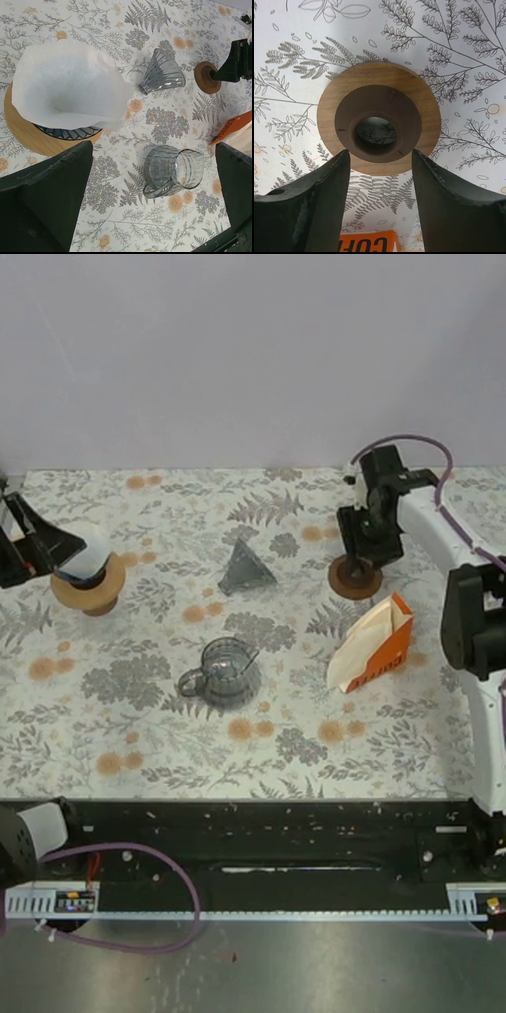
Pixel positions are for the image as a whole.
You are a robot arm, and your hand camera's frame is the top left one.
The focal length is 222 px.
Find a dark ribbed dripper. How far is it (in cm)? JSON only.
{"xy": [163, 75], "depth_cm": 50.7}
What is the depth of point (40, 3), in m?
0.432
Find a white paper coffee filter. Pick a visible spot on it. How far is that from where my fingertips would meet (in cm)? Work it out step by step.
Where the fingertips would meet: at (152, 146), depth ~ 14.9 cm
White paper coffee filter: at (67, 85), depth ~ 24.9 cm
Ahead = object depth - fingertip depth = 24.9 - 14.9 = 10.0 cm
Right of the fingertips ~ -9.8 cm
Down from the fingertips ~ -5.7 cm
Distance = sqrt(ahead**2 + right**2 + down**2) = sqrt(10.0**2 + (-9.8)**2 + (-5.7)**2) = 15.1 cm
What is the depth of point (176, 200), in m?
0.505
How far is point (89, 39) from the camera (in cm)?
47.3
